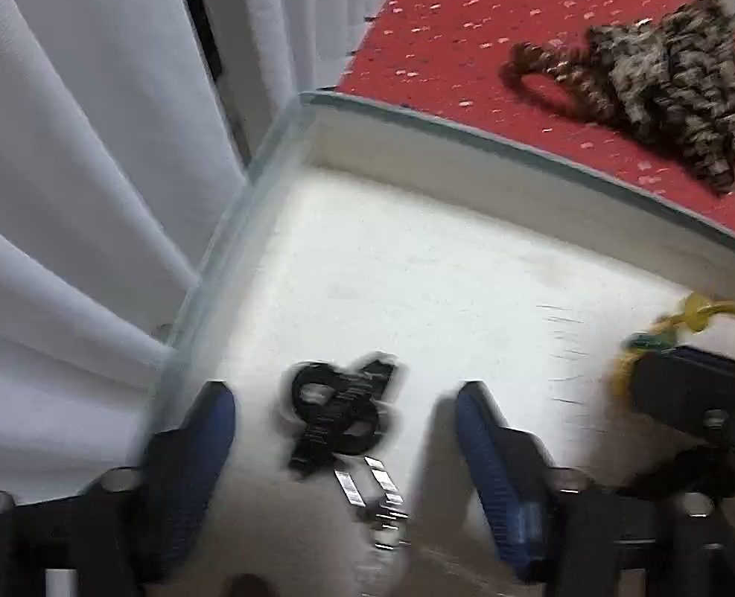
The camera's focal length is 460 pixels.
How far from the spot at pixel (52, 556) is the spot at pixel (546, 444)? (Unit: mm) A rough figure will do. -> 132 millimetres.
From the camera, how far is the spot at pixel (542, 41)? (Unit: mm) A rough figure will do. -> 193 millimetres.
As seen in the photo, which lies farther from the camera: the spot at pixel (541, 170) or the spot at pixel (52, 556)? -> The spot at pixel (541, 170).
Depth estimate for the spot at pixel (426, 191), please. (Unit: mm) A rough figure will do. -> 150 millimetres.
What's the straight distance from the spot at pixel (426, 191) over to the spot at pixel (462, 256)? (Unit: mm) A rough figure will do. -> 25 millimetres.
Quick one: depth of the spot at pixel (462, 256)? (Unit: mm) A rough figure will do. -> 147 millimetres.
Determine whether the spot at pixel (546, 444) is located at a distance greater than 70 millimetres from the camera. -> Yes.
